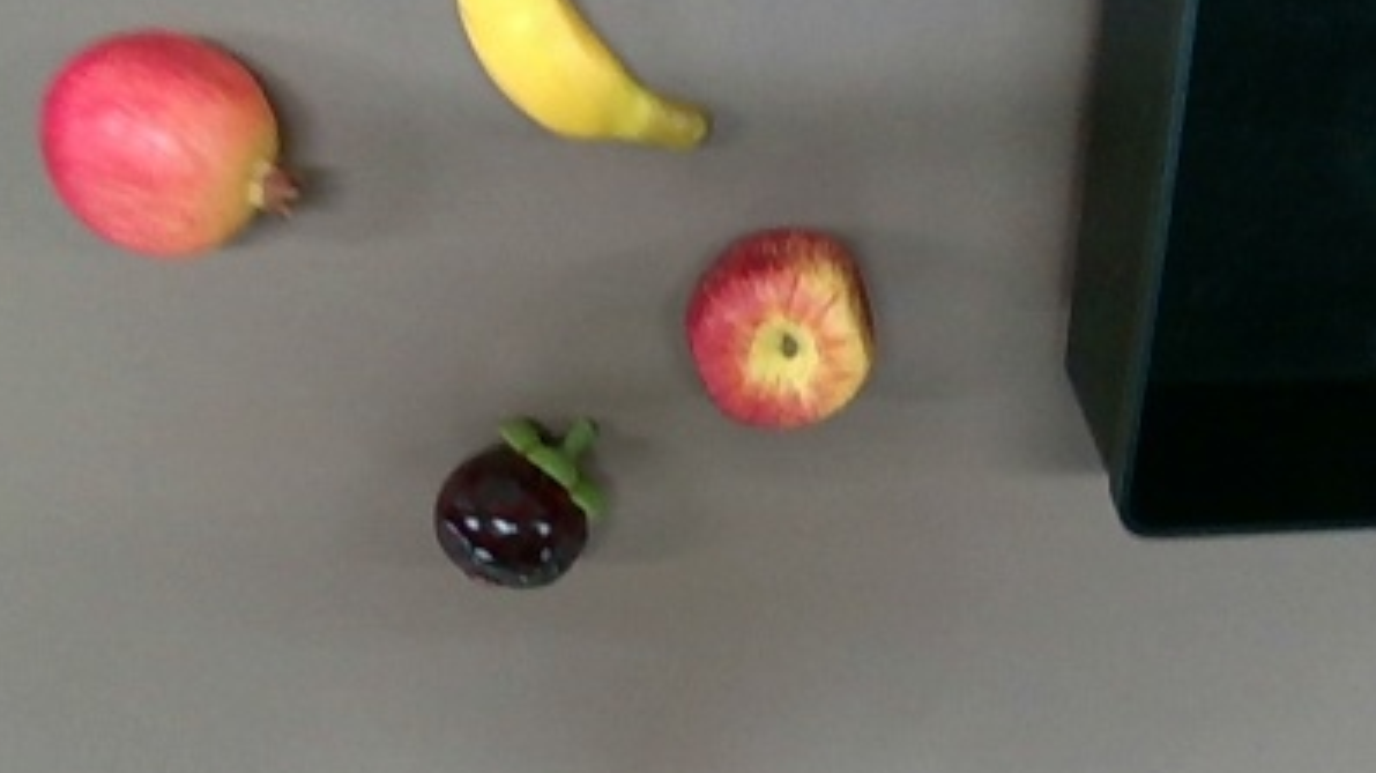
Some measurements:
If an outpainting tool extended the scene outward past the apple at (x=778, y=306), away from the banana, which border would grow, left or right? right
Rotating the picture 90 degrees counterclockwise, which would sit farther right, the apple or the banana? the apple
